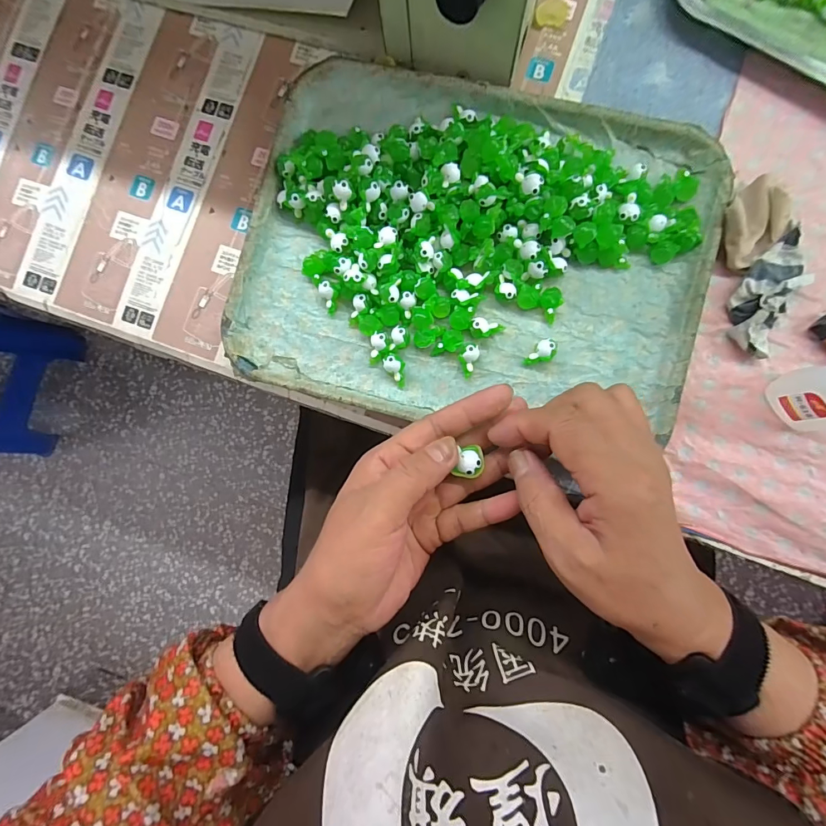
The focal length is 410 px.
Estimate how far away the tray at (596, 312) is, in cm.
31.4
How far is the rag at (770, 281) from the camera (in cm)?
29.7
